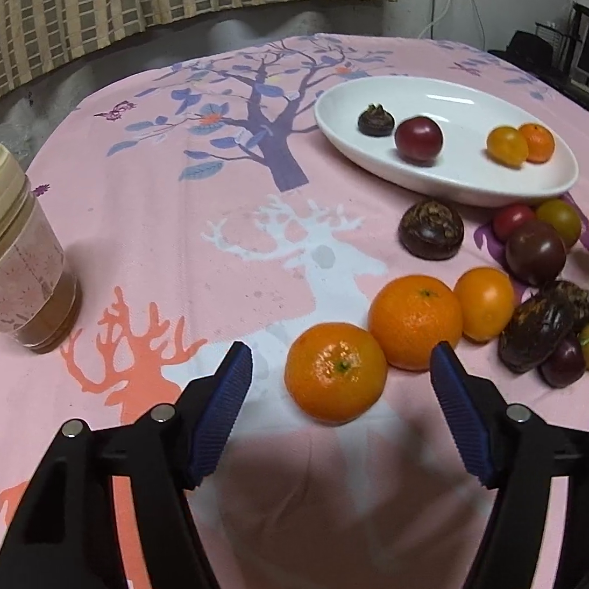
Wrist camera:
**Question:** Moving the center of a region of interest from the smooth orange fruit located at (484, 304) over to the mandarin located at (336, 371), is the horizontal move to the right or left?
**Answer:** left

**Question:** Does nudging the smooth orange fruit located at (484, 304) toward the left edge of the picture mean closing in on the mandarin located at (336, 371) sideways?
**Answer:** yes

